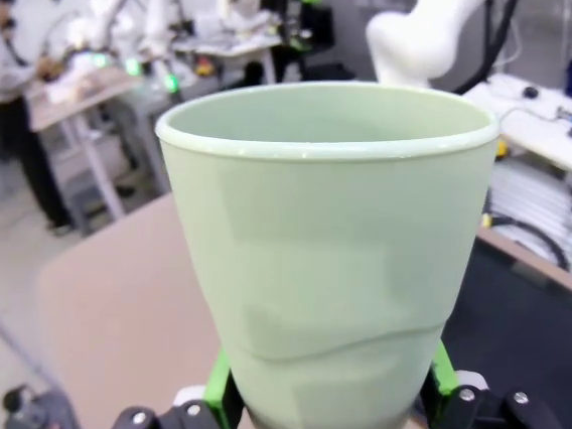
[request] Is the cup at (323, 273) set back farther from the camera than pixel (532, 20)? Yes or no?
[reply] No.
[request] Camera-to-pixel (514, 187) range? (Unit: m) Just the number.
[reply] 0.80
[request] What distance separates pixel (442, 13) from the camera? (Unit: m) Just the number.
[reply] 0.56
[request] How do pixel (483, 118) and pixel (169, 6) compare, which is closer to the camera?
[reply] pixel (483, 118)
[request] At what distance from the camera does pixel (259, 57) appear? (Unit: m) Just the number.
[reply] 2.12
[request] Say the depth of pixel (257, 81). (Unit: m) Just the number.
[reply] 2.59
